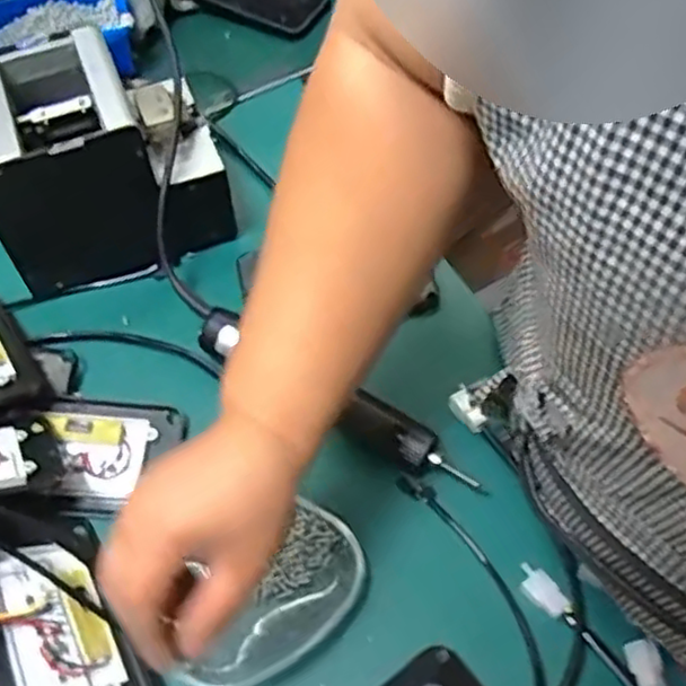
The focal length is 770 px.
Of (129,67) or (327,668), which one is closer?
(327,668)

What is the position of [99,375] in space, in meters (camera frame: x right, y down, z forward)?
(-0.190, 0.025, 0.588)

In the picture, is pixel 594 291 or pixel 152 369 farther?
pixel 152 369

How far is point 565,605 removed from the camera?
19.13 inches

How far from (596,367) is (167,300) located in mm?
417

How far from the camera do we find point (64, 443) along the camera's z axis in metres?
0.551

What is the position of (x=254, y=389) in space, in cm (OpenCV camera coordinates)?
(-4.4, 2.4, 38.0)

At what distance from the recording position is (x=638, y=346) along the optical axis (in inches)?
10.22

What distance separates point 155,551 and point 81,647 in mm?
159

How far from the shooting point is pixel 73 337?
2.006 ft

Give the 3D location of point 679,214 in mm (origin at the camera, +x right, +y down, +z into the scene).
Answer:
(95, -36, 225)

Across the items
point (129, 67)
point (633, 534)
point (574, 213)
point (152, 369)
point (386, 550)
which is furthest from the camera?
point (129, 67)

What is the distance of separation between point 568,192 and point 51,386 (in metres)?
0.446

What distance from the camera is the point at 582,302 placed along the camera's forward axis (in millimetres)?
271

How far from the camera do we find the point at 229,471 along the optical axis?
362 millimetres

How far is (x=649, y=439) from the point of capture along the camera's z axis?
0.956ft

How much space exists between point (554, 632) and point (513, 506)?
0.300ft

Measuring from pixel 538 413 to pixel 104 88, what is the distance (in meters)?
0.472

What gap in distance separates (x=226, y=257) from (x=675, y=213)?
48.4 cm

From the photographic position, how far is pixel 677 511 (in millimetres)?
308

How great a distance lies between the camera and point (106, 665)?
44.3 cm

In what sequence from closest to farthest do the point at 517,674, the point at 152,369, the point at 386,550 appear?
the point at 517,674 → the point at 386,550 → the point at 152,369
